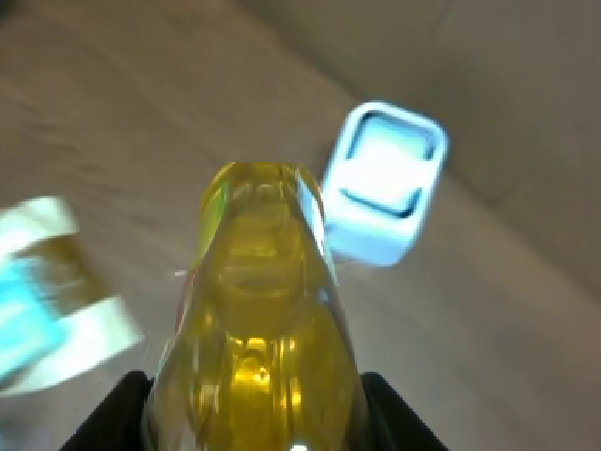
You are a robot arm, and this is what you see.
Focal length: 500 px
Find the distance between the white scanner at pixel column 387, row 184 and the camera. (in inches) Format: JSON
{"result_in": 16.9}
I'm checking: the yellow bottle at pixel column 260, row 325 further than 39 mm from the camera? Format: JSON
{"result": true}
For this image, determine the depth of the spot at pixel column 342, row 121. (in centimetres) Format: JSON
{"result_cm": 53.6}
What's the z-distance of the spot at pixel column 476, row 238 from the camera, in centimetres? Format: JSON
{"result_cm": 51.2}
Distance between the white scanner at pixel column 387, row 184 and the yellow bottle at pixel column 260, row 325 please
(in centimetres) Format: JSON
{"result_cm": 35.4}
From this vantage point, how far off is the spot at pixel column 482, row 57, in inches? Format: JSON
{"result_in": 16.9}
